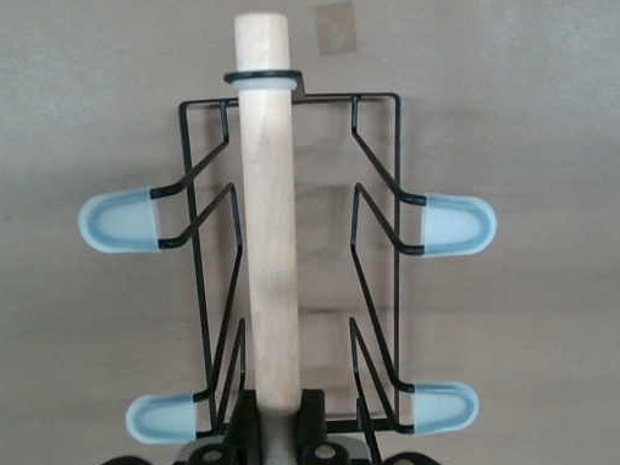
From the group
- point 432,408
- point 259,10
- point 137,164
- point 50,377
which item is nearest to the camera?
point 432,408

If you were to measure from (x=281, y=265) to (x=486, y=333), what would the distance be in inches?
10.03

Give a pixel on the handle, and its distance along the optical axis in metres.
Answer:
[271,247], 0.129 metres

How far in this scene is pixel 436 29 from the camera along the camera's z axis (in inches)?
11.41

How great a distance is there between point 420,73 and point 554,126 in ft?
0.307

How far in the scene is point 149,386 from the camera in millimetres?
351

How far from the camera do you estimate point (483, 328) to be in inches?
13.24

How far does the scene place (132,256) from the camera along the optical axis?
0.327 m

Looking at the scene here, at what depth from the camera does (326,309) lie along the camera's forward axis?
13.16 inches

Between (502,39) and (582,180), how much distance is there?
0.348ft

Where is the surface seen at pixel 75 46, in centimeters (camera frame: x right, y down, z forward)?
(-14.7, -11.6, 29.5)

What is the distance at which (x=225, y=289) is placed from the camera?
332mm

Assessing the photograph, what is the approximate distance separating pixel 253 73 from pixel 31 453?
38.6cm

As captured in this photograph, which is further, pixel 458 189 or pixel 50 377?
pixel 50 377

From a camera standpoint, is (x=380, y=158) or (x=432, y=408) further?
(x=380, y=158)

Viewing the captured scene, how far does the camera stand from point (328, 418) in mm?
354

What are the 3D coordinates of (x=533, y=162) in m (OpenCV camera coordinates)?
(0.146, -0.045, 0.308)

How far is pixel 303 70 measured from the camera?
0.974ft
